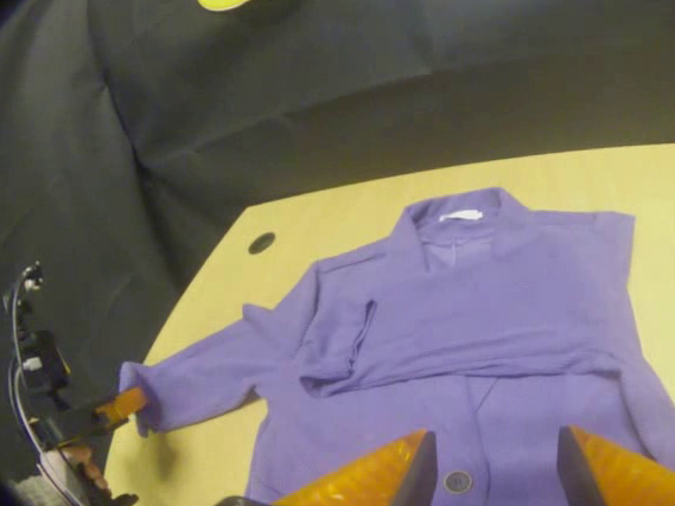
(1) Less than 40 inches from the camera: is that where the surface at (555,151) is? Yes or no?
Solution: yes
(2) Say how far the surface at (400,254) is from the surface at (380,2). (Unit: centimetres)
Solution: approx 40.0 centimetres
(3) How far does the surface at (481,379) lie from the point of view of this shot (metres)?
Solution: It's about 0.262 metres away.
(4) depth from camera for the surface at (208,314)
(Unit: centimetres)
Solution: The depth is 55.5 centimetres.
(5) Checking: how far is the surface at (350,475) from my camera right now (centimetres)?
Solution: 10.8 centimetres.
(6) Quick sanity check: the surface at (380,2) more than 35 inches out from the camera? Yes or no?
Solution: no
